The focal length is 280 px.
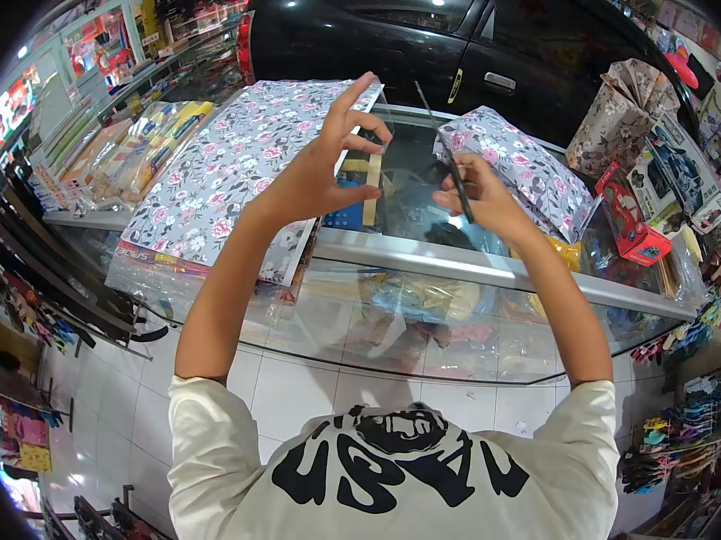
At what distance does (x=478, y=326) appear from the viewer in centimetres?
72.6

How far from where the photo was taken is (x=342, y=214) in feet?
1.40

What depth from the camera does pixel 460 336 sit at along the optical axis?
69.2cm

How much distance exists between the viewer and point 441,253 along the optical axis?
1.101ft

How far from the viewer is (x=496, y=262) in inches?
13.00

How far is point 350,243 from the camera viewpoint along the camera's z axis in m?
0.34

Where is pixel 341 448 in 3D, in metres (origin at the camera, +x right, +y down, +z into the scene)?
(-0.020, 0.171, 0.225)

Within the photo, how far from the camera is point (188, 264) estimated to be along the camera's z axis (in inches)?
11.83

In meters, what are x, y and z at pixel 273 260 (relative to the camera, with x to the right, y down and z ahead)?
(-0.095, -0.010, 0.294)

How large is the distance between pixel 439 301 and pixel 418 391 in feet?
3.09

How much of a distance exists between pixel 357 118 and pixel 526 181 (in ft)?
0.82

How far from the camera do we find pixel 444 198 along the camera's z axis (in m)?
0.29

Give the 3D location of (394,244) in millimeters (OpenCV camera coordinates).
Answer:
(42, -32, 339)

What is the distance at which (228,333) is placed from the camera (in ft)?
0.83
